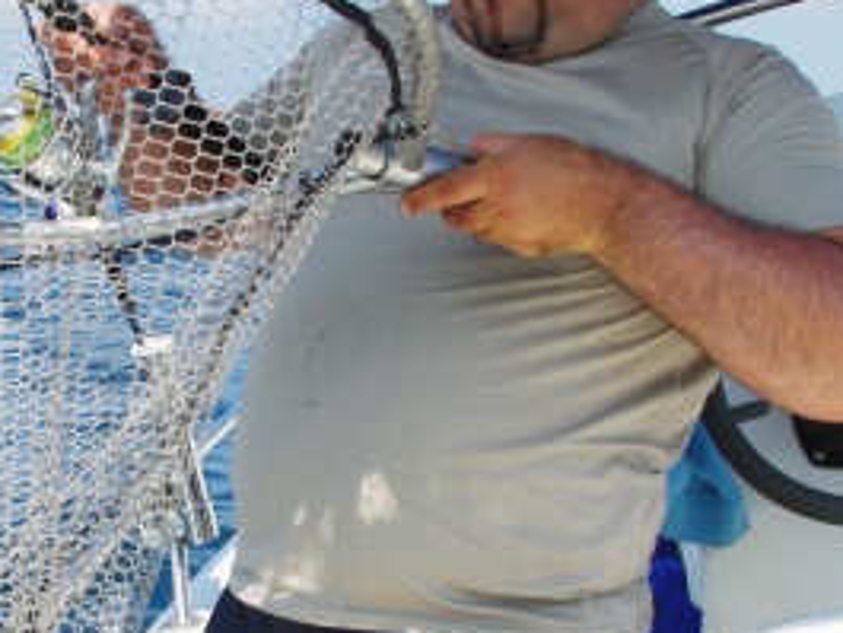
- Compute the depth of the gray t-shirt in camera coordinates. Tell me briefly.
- Maybe 2.01 m.
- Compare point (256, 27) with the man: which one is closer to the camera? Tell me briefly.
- Should be point (256, 27).
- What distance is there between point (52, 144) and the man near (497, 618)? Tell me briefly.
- Just about 0.56 m.
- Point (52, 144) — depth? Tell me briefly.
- I'd estimate 1.78 m.
